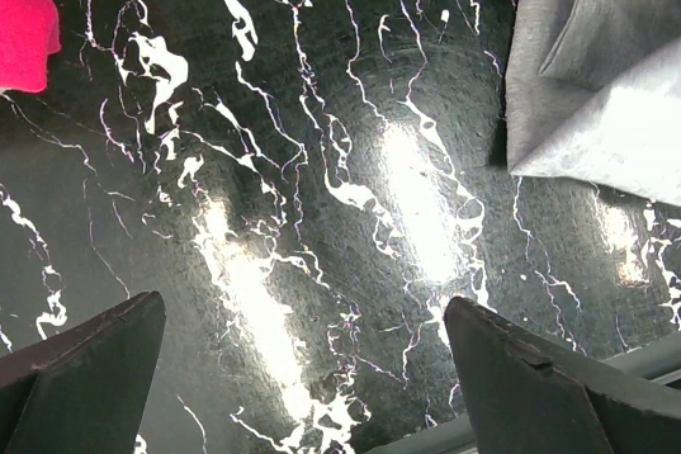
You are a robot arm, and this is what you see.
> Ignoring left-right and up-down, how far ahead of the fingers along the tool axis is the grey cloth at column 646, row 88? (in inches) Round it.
Projected onto the approach axis, the distance from the fingertips to the grey cloth at column 646, row 88 comes to 5 inches.
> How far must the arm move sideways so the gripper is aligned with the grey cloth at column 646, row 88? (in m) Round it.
For the fingers to line up with the grey cloth at column 646, row 88, the hand should shift 0.16 metres right.
